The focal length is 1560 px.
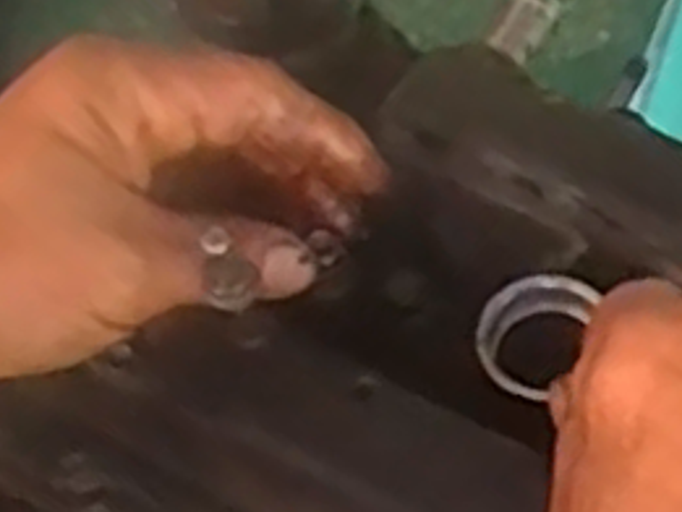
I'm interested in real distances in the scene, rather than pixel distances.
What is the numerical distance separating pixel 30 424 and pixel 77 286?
0.09m

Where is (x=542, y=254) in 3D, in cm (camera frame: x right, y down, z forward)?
(5.6, 0.0, 43.7)

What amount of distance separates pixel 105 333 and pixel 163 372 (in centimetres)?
3.9

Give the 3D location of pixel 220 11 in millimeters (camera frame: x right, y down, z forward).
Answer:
(-35, -71, 459)

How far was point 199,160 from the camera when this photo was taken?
405 mm

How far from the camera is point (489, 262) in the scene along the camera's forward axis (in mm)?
433

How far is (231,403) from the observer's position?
1.299 ft

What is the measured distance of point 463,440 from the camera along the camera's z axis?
0.38 meters

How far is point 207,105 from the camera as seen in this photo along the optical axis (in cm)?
36.9

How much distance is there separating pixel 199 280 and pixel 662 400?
0.12 metres

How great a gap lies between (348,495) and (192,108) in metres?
0.10

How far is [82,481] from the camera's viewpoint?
445 millimetres

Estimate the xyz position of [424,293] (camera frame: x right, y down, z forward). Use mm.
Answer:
(23, 11, 431)

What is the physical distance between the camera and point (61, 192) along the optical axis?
35.8 cm

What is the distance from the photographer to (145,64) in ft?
1.22

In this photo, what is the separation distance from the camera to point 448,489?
1.244ft
